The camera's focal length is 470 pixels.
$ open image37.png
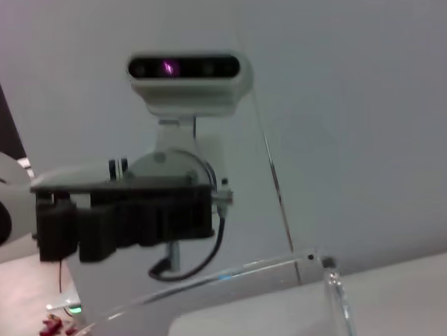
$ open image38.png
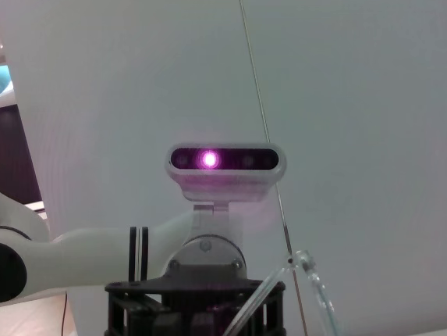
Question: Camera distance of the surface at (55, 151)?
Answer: I'd say 77.2 cm.

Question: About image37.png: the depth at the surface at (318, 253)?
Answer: Depth: 78.3 cm.

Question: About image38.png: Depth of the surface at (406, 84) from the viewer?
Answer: Close to 70.0 cm.

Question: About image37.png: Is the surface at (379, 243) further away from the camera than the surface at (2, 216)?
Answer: yep

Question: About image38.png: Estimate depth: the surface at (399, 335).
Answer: Roughly 75.2 cm from the viewpoint.

